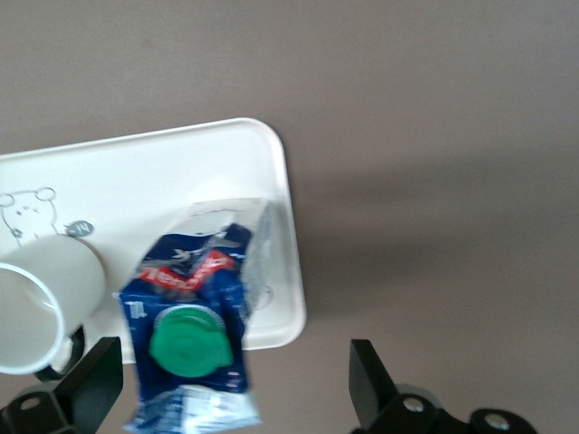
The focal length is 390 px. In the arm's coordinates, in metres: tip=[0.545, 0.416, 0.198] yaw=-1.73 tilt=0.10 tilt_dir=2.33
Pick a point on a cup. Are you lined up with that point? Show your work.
Cup: at (13, 307)
Spot straight below the gripper: (243, 332)
Offset right in the picture ≈ -0.232 m
Offset up in the picture ≈ -0.066 m, ignoring height (the point only appears above the landing spot because of the viewpoint)
Picture right, in the arm's axes = (cos(yaw), sin(yaw)) = (cos(-1.73), sin(-1.73)) = (-0.159, -0.987)
Picture up, in the arm's axes = (-sin(yaw), cos(yaw)) = (0.987, -0.159)
Move = offset right × picture right + offset up × picture up = -0.232 × (-0.159, -0.987) + (-0.066) × (0.987, -0.159) = (-0.028, 0.239) m
New position = tip + move = (0.545, 0.416) + (-0.028, 0.239) = (0.517, 0.655) m
Length of the move = √((-0.028)² + 0.239²) = 0.241 m
Lined up (within 0.02 m)? 0.241 ≥ 0.02, so no
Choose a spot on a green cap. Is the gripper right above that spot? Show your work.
Green cap: at (188, 342)
Spot straight below the gripper: (243, 332)
Offset right in the picture ≈ -0.023 m
Offset up in the picture ≈ 0.000 m
Picture right, in the arm's axes = (cos(yaw), sin(yaw)) = (cos(-1.73), sin(-1.73)) = (-0.159, -0.987)
Picture up, in the arm's axes = (-sin(yaw), cos(yaw)) = (0.987, -0.159)
Move = offset right × picture right + offset up × picture up = -0.023 × (-0.159, -0.987) + 0.000 × (0.987, -0.159) = (0.004, 0.023) m
New position = tip + move = (0.545, 0.416) + (0.004, 0.023) = (0.549, 0.439) m
Length of the move = √(0.004² + 0.023²) = 0.023 m
Lined up (within 0.02 m)? 0.023 ≥ 0.02, so no
